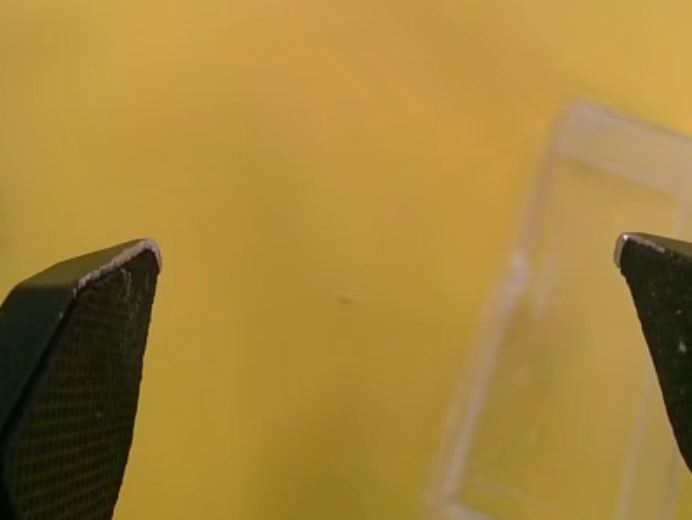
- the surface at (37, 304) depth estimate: 3 in.
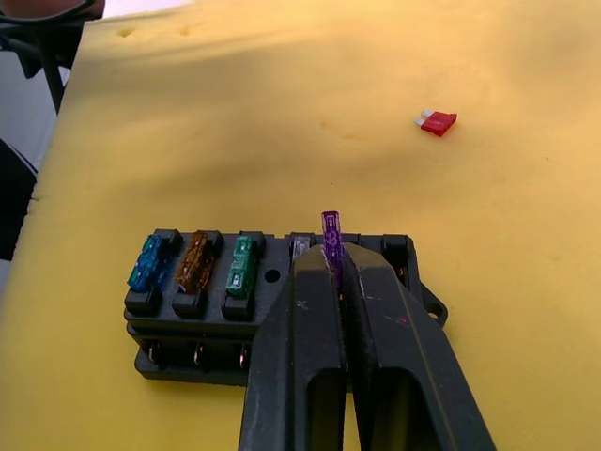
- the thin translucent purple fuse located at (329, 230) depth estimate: 4 in.
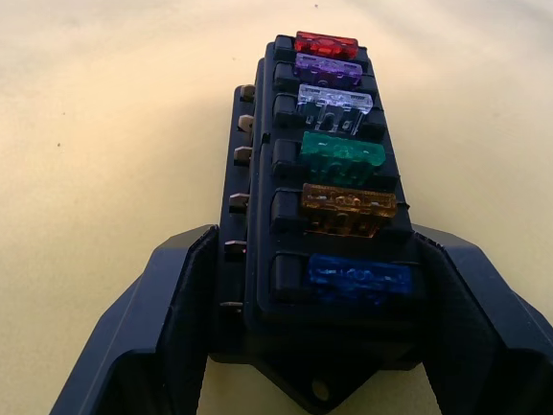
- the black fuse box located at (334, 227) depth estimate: 3 in.
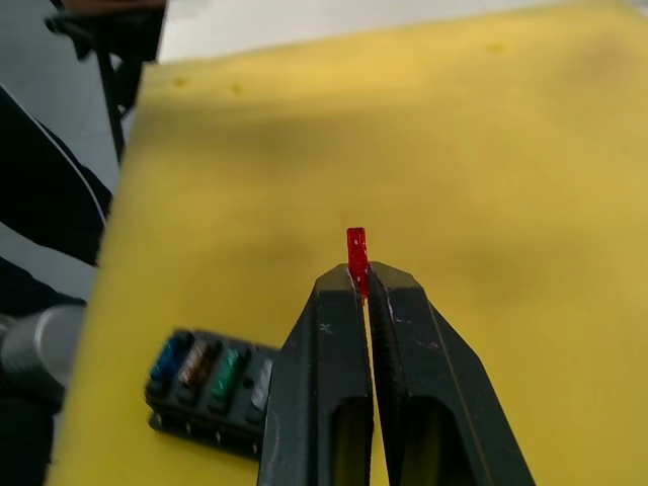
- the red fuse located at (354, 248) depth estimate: 4 in.
